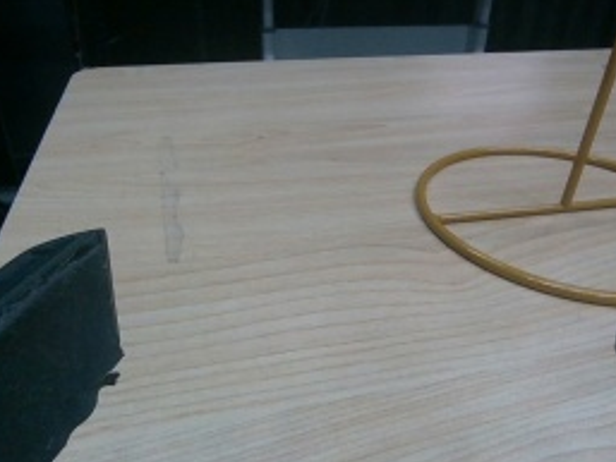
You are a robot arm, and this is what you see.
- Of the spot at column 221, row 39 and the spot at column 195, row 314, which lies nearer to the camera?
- Going with the spot at column 195, row 314.
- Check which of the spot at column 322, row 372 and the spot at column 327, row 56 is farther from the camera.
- That's the spot at column 327, row 56.
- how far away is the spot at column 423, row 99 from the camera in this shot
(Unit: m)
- It's roughly 0.442m from the lens.
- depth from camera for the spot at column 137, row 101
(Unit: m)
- The camera is 0.423m from the spot at column 137, row 101.
